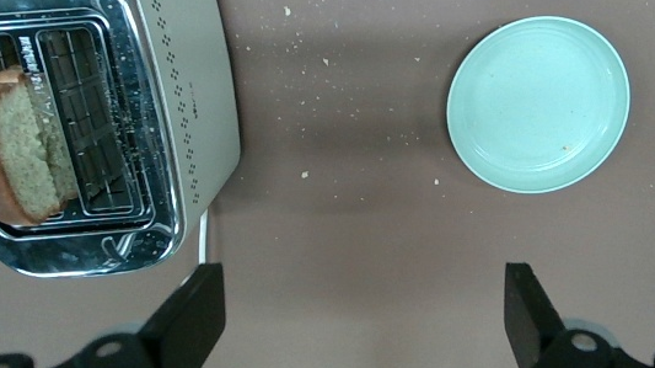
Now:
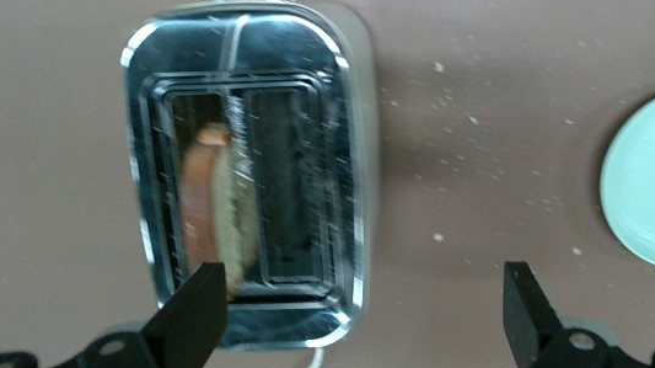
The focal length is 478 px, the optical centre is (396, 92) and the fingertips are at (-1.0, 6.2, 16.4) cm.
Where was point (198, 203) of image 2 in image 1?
out of view
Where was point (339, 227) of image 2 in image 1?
[145, 156]
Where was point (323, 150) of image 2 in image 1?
[119, 84]
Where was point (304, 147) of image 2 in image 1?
[102, 82]
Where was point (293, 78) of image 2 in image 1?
[81, 16]
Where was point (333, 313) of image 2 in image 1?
[155, 237]
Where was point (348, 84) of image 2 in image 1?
[133, 20]
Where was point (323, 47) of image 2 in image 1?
out of view
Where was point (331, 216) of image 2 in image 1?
[135, 146]
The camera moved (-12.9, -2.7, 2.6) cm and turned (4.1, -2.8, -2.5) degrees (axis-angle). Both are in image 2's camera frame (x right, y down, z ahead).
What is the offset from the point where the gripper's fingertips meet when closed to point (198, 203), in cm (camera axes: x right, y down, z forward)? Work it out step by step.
Same point in image 1: out of view, so can't triangulate
Depth by eye ≈ 27.2 cm
Right of the camera = (x − centre x) × depth / focal length = (198 − 396) × 27.2 / 478 = -11.3 cm
Down from the camera = (y − centre y) × depth / focal length = (203 − 92) × 27.2 / 478 = 6.3 cm
Offset = (right, down, depth) − fingertips = (-11.3, 6.3, 27.2) − (-1.0, 6.2, 16.4) = (-10.3, 0.1, 10.8) cm
Would closing now pinch that exact spot? no
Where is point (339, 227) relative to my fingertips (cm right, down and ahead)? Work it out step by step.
Same point in image 1: (145, 156)
Lens distortion: small
Corrected for the turn = (145, 156) rotated by (-4.1, 2.8, 2.5) degrees = (168, 179)
Disparity in x = 168 − 339 = -171 px
Pixels from centre = 168 − 396 = -228 px
Depth = (focal length × move right − pixels from centre × move ahead) / disparity = (478 × (-12.9) − (-228) × 2.6) / (-171) = (-6166.2 − (-592.8)) / (-171) = -5573.4 / (-171) = 32.6 cm
Right of the camera = (x − centre x) × depth / focal length = (339 − 396) × 32.6 / 478 = -3.9 cm
Down from the camera = (y − centre y) × depth / focal length = (227 − 92) × 32.6 / 478 = 9.2 cm
Offset = (right, down, depth) − fingertips = (-3.9, 9.2, 32.6) − (-1.0, 6.2, 16.4) = (-2.9, 3.0, 16.2) cm
Would closing now pinch that exact spot? no
